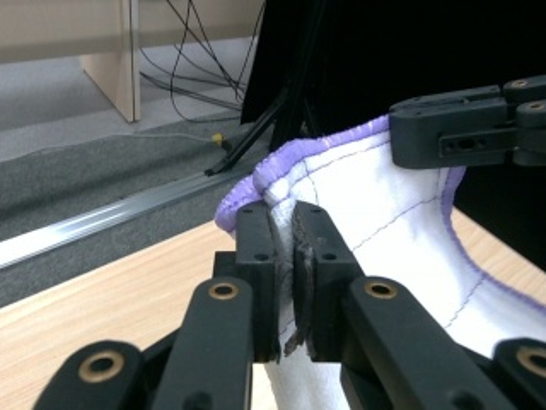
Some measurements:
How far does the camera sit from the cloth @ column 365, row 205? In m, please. The depth is 0.145 m.
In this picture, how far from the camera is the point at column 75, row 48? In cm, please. Approximately 126.6 cm.
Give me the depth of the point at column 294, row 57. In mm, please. I'd say 1319 mm.
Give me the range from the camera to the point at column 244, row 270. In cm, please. Approximately 7.5 cm.
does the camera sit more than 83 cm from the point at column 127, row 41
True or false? true
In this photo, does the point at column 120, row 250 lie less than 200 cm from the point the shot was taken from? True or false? true
